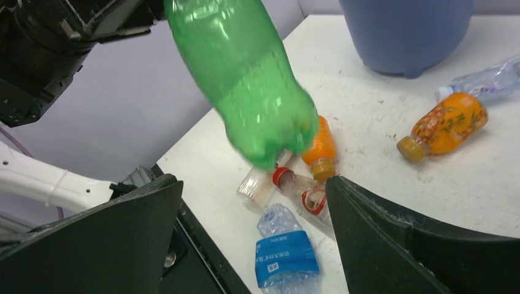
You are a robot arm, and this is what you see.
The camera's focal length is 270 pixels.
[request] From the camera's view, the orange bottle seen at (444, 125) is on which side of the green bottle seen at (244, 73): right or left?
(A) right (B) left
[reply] (A) right
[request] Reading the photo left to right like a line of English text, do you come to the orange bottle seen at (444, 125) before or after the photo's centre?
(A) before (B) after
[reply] (B) after
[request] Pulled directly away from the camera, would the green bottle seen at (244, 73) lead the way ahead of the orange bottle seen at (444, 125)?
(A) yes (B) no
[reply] (B) no
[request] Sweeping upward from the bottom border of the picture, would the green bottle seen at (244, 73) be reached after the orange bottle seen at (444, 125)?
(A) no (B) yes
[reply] (B) yes
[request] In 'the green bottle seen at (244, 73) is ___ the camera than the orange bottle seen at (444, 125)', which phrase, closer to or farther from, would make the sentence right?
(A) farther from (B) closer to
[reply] (B) closer to
